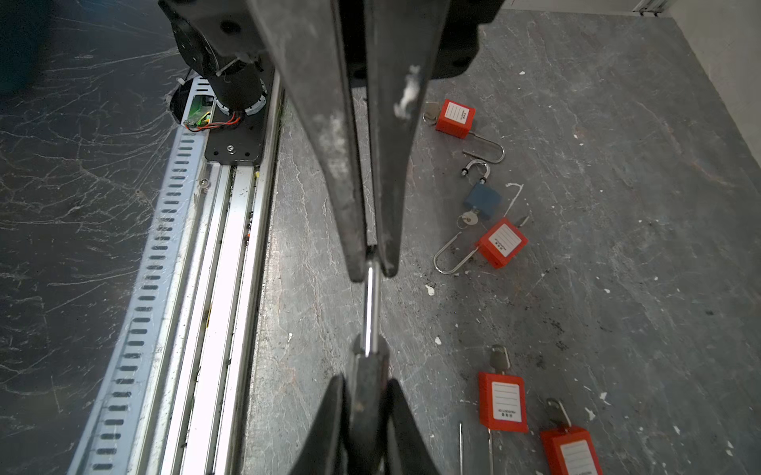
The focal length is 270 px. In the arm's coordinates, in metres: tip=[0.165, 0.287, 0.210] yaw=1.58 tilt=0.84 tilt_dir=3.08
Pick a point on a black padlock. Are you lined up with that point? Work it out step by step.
Black padlock: at (367, 390)
Where the gripper would land if lowered straight down: (347, 362)
Gap right in the picture ≈ 0.000 m
Gap up in the picture ≈ 0.003 m
Picture right, in the arm's axes = (cos(yaw), sin(yaw)) = (cos(1.58), sin(1.58)) = (-0.009, 1.000)
Picture up, in the arm's axes = (-sin(yaw), cos(yaw)) = (-1.000, -0.009)
Move = gap right × picture right + gap up × picture up = 0.000 × (-0.009, 1.000) + 0.003 × (-1.000, -0.009) = (-0.003, 0.000) m
Goal = tip + move = (0.165, 0.287) + (-0.003, 0.000) = (0.162, 0.287) m
Length of the move = √((-0.003)² + 0.000²) = 0.003 m
Lined up (within 0.02 m)? 0.003 < 0.02, so yes
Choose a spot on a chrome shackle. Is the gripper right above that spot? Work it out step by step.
Chrome shackle: at (371, 303)
Where the gripper would land if lowered straight down: (347, 362)
Gap right in the picture ≈ 0.001 m
Gap up in the picture ≈ 0.025 m
Picture right, in the arm's axes = (cos(yaw), sin(yaw)) = (cos(1.58), sin(1.58)) = (-0.009, 1.000)
Picture up, in the arm's axes = (-sin(yaw), cos(yaw)) = (-1.000, -0.009)
Move = gap right × picture right + gap up × picture up = 0.001 × (-0.009, 1.000) + 0.025 × (-1.000, -0.009) = (-0.025, 0.001) m
Goal = tip + move = (0.165, 0.287) + (-0.025, 0.001) = (0.140, 0.288) m
Length of the move = √((-0.025)² + 0.001²) = 0.025 m
Lined up (within 0.02 m)? 0.025 ≥ 0.02, so no
